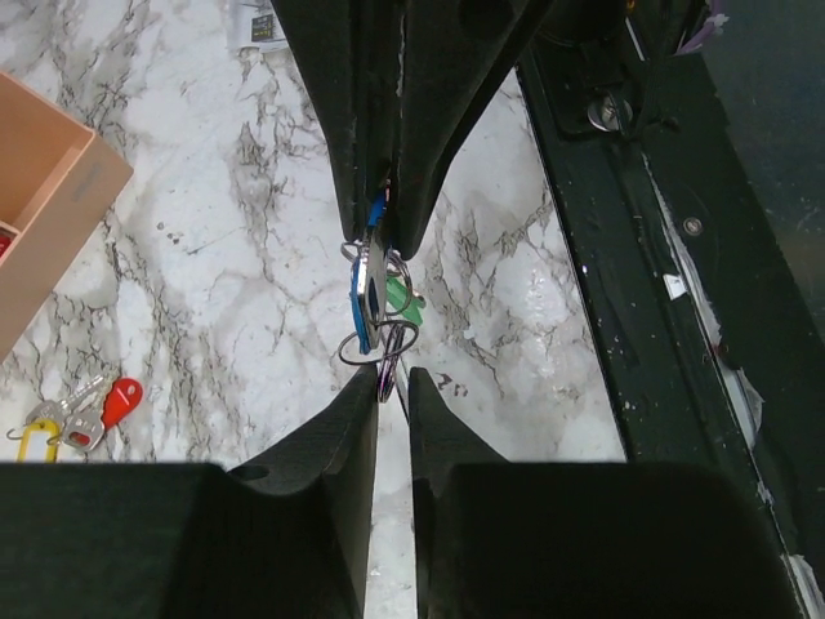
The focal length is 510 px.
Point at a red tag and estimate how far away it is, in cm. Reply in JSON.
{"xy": [124, 396], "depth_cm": 31.6}
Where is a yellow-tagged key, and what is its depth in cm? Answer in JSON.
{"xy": [35, 445], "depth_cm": 30.9}
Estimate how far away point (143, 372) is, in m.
0.322
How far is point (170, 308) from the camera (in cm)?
33.5
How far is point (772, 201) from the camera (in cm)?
32.2
